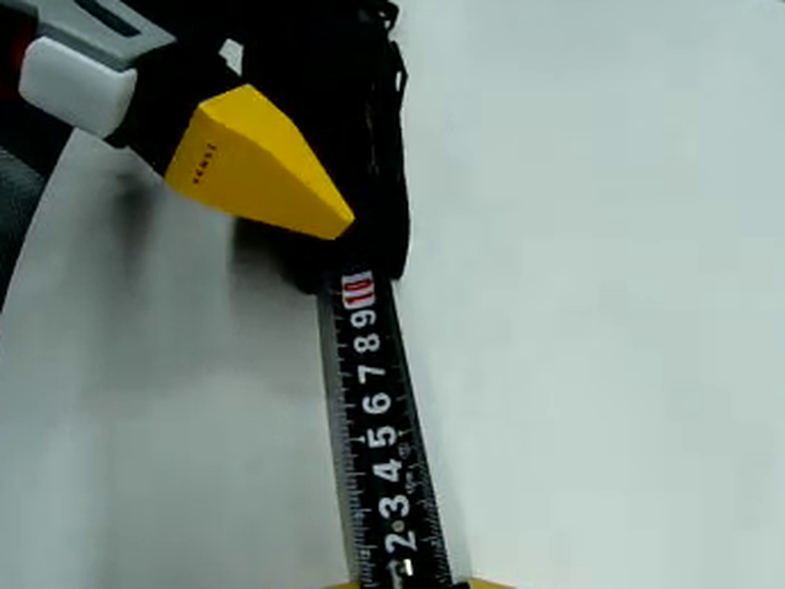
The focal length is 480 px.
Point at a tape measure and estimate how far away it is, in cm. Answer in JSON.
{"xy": [386, 482], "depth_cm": 11.8}
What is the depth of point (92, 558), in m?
0.13
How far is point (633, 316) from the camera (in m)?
0.16
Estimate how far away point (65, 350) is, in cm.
16.5
